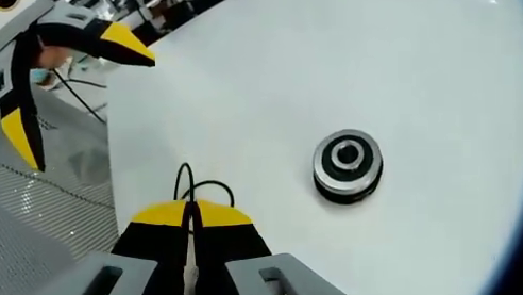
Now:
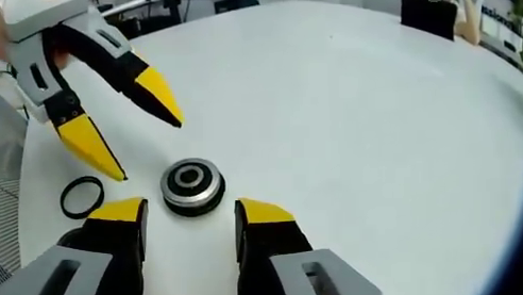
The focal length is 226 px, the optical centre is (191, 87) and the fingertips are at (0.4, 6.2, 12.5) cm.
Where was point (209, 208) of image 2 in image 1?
[367, 193]
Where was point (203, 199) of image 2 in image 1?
[364, 183]
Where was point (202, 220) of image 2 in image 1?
[357, 208]
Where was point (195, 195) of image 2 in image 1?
[355, 179]
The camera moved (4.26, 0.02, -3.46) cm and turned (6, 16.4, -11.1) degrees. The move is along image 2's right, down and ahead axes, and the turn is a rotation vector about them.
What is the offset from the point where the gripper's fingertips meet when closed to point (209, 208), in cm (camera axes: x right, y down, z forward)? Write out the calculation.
In image 1: (367, 193)
Lens distortion: too large to triangulate
Estimated depth ≈ 13.4 cm
Right of the camera ≈ 1.2 cm
Down from the camera ≈ 8.0 cm
From the fingertips = (right, down, depth) − fingertips = (1.2, 8.0, 13.4) − (0.4, 6.2, 12.5) = (0.8, 1.8, 0.9) cm
Would the fingertips close on that exact spot? no
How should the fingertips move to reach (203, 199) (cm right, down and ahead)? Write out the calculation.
In image 1: (364, 183)
Lens distortion: too large to triangulate
Estimated depth ≈ 13.0 cm
Right of the camera ≈ 0.7 cm
Down from the camera ≈ 7.1 cm
From the fingertips = (right, down, depth) − fingertips = (0.7, 7.1, 13.0) − (0.4, 6.2, 12.5) = (0.3, 0.9, 0.5) cm
Would the fingertips close on that exact spot? yes
